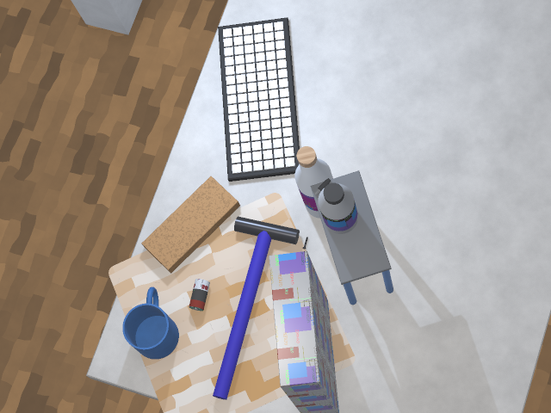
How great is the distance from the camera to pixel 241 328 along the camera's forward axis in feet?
6.98

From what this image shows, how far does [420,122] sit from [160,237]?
19.56 inches

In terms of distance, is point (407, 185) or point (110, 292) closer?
point (407, 185)

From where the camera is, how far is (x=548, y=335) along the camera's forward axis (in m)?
2.93

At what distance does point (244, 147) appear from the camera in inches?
88.07

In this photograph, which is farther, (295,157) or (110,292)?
(110,292)

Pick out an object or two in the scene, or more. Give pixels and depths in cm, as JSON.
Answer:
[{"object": "box", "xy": [303, 334], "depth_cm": 182.7}, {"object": "bottle", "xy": [337, 208], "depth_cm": 189.4}]

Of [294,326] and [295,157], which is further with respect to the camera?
[295,157]

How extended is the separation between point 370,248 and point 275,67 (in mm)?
464

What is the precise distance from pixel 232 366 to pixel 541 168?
626 millimetres

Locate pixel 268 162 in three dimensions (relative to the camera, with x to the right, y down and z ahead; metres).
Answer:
(-0.013, -0.078, 2.222)

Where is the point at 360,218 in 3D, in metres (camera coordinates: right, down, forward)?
(0.133, 0.018, 1.988)

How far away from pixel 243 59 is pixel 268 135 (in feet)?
0.52

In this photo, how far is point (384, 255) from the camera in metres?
1.96

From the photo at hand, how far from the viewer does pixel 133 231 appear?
10.375 ft

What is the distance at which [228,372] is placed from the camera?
82.87 inches

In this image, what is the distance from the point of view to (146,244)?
2197 millimetres

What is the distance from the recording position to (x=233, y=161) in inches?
87.86
